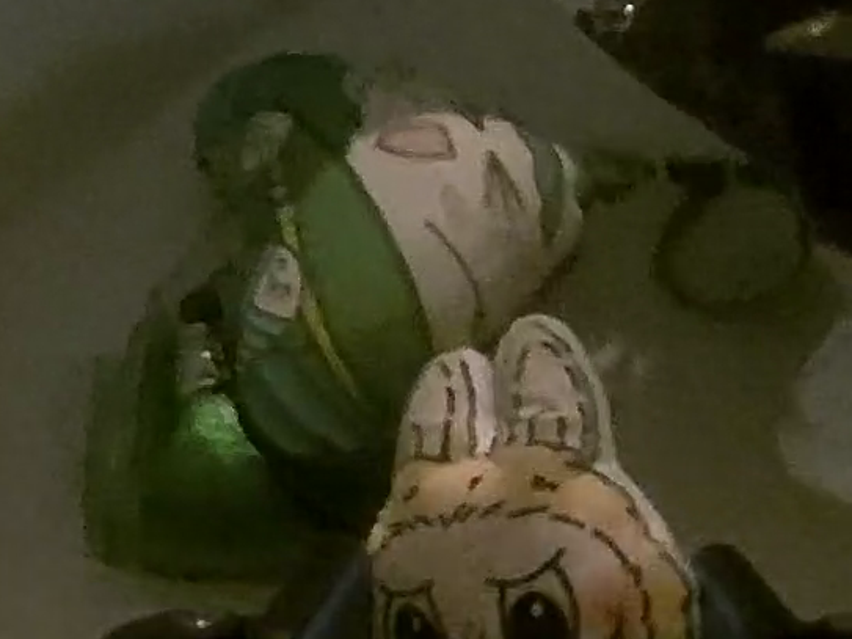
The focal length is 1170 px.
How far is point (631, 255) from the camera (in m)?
0.225
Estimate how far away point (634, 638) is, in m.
0.126
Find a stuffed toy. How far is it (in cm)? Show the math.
Pixel: (532, 589)
Opposite edges: (374, 607), (634, 485)
Apparent size = √((634 − 374)² + (607 − 485)²) = 287 px
Real size ≈ 3.4 cm
Depth = focal length × real size ÷ apparent size = 1170 × 3.4 ÷ 287 = 13.9 cm
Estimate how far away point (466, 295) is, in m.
0.182
